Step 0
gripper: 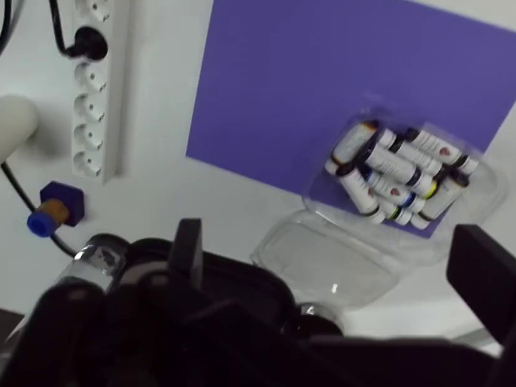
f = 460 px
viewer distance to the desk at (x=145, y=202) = 66.2 centimeters
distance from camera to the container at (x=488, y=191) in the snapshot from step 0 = 53.6 centimeters
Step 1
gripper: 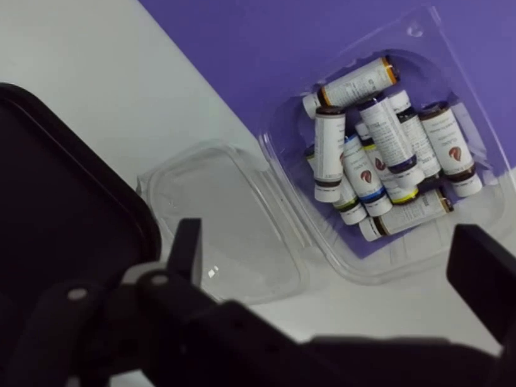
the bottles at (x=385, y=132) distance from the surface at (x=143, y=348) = 28.9 centimeters
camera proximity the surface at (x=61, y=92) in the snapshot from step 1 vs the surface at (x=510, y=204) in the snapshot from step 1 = The surface at (x=510, y=204) in the snapshot from step 1
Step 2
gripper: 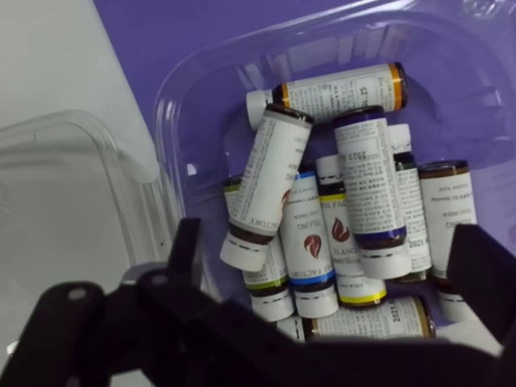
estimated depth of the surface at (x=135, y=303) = 11.2 centimeters
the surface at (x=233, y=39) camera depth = 25.4 centimeters
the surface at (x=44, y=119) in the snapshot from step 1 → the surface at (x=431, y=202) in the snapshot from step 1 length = 38.8 centimeters
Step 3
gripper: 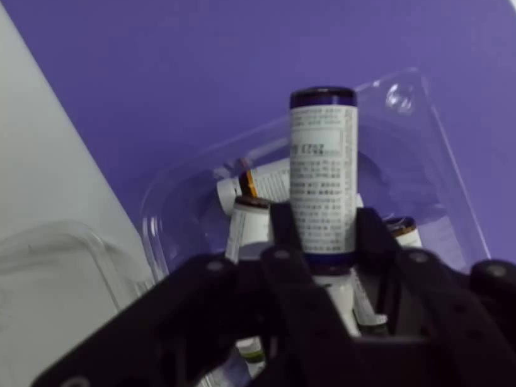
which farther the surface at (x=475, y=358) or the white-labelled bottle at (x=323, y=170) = The white-labelled bottle at (x=323, y=170)
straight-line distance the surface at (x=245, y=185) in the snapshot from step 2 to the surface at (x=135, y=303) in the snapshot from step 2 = 11.1 centimeters
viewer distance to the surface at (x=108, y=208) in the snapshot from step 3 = 29.3 centimeters
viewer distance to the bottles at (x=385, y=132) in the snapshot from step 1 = 36.1 centimeters
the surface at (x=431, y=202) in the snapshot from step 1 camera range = 39.3 centimeters
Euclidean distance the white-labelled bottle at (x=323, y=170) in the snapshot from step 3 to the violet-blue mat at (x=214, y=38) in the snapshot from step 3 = 15.3 centimeters
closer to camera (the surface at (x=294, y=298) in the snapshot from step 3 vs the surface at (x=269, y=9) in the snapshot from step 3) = The surface at (x=294, y=298) in the snapshot from step 3
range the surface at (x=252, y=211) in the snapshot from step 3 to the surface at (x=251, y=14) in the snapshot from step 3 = 12.3 centimeters
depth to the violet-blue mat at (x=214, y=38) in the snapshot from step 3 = 27.9 centimeters
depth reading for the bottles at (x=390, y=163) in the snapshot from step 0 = 49.6 centimeters
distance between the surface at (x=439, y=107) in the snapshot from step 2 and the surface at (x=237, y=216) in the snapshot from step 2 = 12.1 centimeters
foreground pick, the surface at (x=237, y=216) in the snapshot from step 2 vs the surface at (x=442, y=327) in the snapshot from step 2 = The surface at (x=237, y=216) in the snapshot from step 2
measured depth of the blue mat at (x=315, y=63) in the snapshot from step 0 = 49.8 centimeters
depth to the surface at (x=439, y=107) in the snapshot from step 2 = 24.3 centimeters
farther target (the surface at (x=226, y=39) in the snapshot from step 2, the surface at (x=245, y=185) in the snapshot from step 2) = The surface at (x=226, y=39) in the snapshot from step 2
